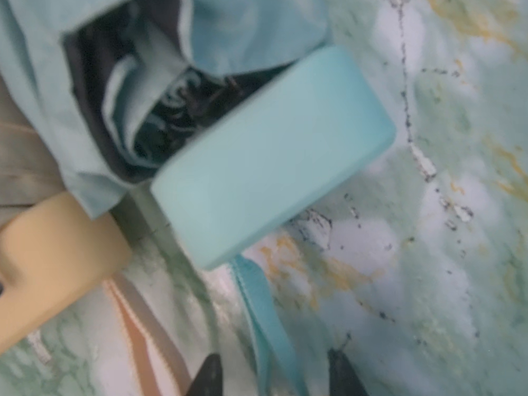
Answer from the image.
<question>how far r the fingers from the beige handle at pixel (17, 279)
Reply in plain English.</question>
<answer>The beige handle at pixel (17, 279) sits 65 mm from the gripper's fingertips.</answer>
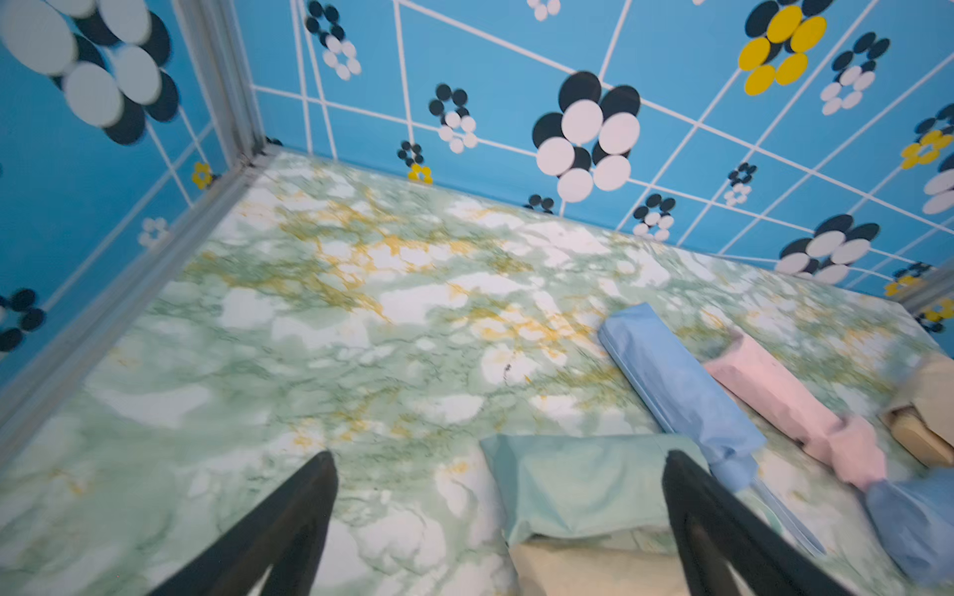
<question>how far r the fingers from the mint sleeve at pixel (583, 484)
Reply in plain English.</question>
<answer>The mint sleeve at pixel (583, 484) sits 187 mm from the gripper's fingertips.</answer>
